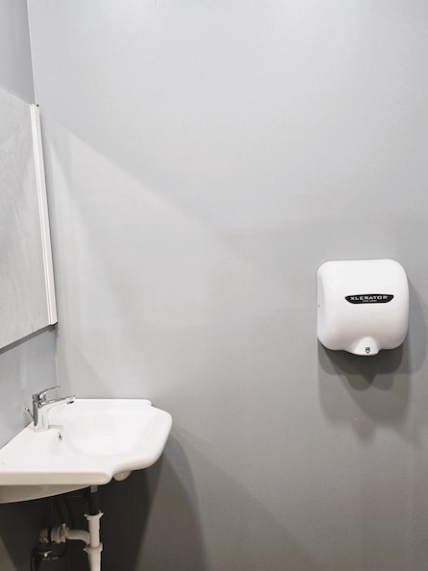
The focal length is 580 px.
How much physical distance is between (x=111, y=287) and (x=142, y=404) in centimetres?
45

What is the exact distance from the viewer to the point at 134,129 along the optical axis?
2119 mm

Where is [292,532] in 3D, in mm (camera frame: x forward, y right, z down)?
(2201, 306, 957)

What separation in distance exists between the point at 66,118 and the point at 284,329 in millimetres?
1112

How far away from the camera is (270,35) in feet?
6.81

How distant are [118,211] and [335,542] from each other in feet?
4.97

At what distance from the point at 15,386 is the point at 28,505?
430 mm

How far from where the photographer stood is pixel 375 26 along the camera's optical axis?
2.06 meters

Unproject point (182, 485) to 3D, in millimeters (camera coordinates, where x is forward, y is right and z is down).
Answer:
(2202, -123, 777)

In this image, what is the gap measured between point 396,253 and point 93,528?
1.44 metres

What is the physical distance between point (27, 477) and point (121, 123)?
1.26 m

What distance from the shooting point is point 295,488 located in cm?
218

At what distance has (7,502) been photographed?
1640 mm

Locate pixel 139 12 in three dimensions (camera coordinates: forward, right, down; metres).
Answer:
(2.08, -0.26, -0.97)

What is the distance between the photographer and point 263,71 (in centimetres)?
209

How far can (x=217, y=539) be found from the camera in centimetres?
221

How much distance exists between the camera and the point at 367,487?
2178 millimetres

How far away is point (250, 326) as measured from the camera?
84.9 inches
